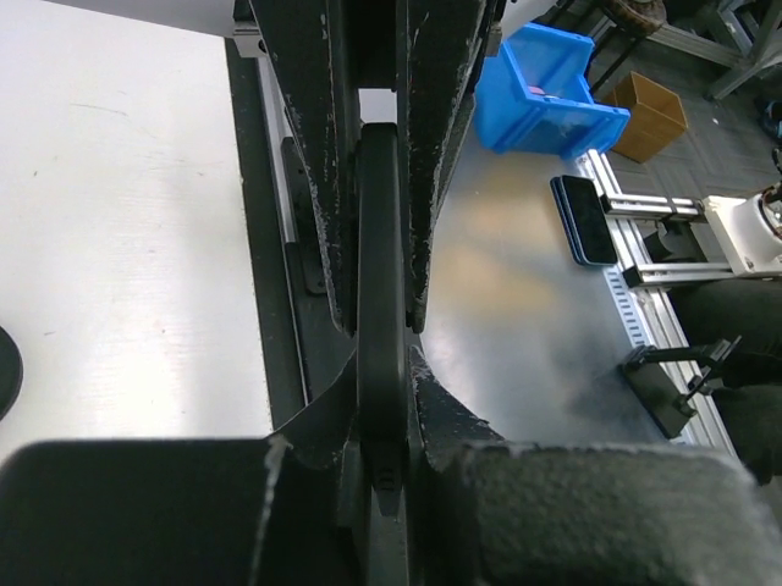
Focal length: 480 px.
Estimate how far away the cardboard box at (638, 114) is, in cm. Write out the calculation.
Physical span ≈ 41.3 cm
Opposite edges: (617, 86), (663, 146)
Span in pixels = √((663 − 617)² + (146 − 86)²) = 76 px
Depth = focal length × physical span / span in pixels = 480 × 41.3 / 76 = 260.8 cm
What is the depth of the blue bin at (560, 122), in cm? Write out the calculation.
Physical span ≈ 17.9 cm
Opposite edges: (547, 153), (560, 31)
Span in pixels = √((560 − 547)² + (153 − 31)²) = 123 px
Depth = focal length × physical span / span in pixels = 480 × 17.9 / 123 = 69.9 cm
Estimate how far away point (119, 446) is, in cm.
3.4
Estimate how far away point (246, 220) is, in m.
0.497
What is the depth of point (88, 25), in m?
0.510
